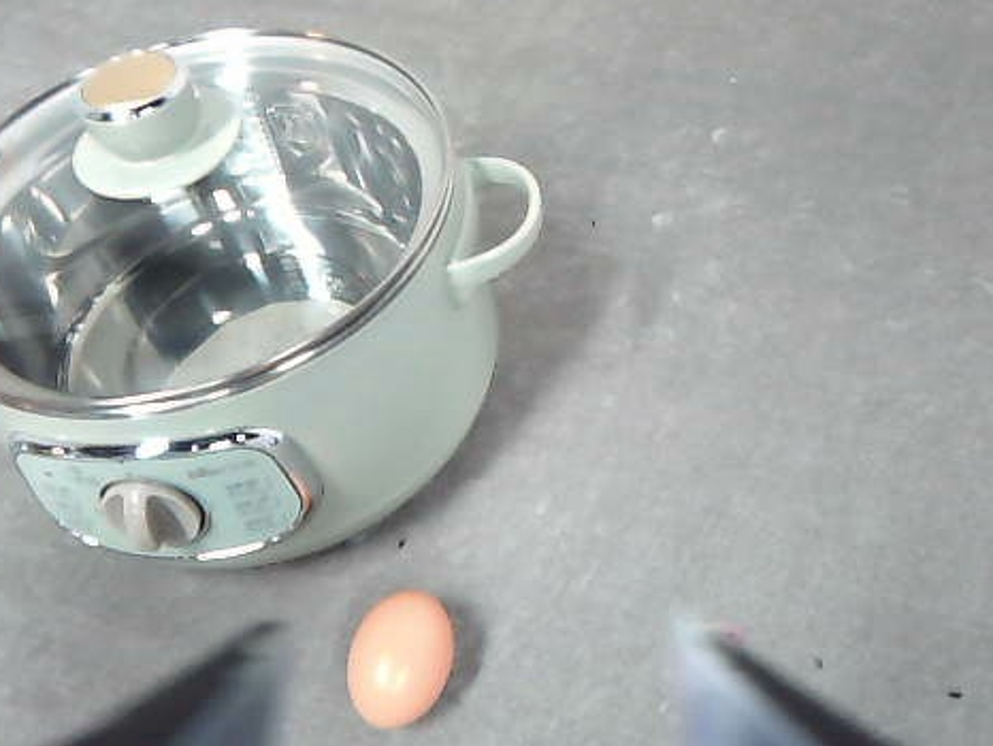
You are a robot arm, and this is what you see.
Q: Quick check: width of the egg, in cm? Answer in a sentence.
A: The breadth of the egg is about 4.3 cm.
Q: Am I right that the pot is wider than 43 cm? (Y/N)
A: N
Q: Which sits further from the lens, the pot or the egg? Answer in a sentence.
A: Of the egg and the pot, the one farther from the camera is the pot.
